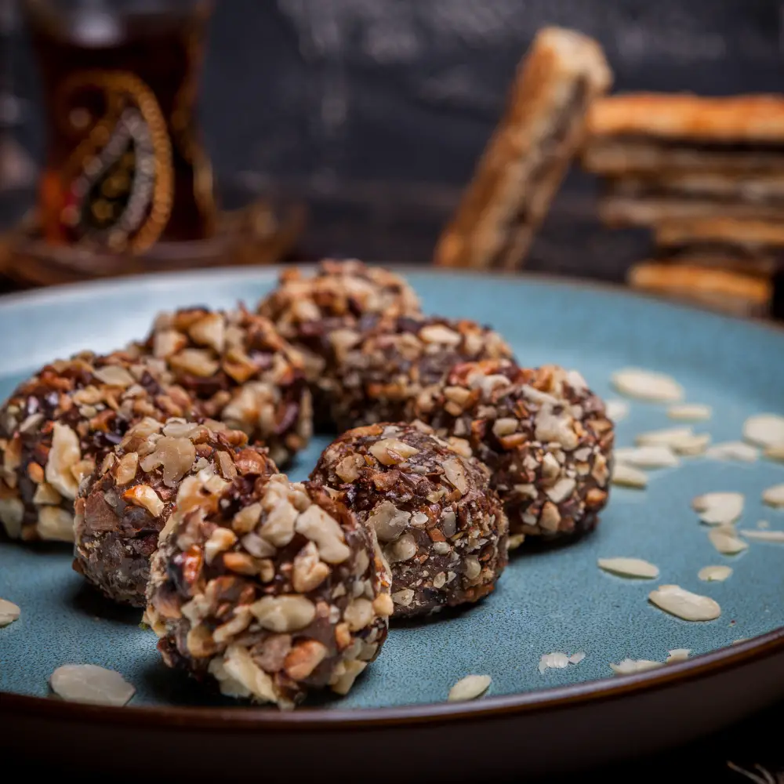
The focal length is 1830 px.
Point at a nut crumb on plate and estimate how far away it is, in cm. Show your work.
Pixel: (91, 684)
Endpoints: (49, 677), (134, 692)
Size in the image = sqrt((134 - 49)**2 + (692 - 677)**2) = 86 px
Real size ~ 1.3 cm
Distance from the camera = focal length * real size / size in the image = 1830 * 1.3 / 86 = 27.7 cm
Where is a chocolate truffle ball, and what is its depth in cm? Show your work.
Pixel: (268, 589)
Endpoints: (162, 535), (381, 644)
Size in the image = sqrt((381 - 162)**2 + (644 - 535)**2) = 245 px
Real size ~ 3.4 cm
Distance from the camera = focal length * real size / size in the image = 1830 * 3.4 / 245 = 25.4 cm
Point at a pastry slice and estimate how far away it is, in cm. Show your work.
Pixel: (526, 152)
Endpoints: (472, 265), (585, 37)
Size in the image = sqrt((585 - 472)**2 + (265 - 37)**2) = 254 px
Real size ~ 7.7 cm
Distance from the camera = focal length * real size / size in the image = 1830 * 7.7 / 254 = 55.5 cm
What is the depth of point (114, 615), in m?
0.293
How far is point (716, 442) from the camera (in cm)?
37.4
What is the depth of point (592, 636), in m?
0.291
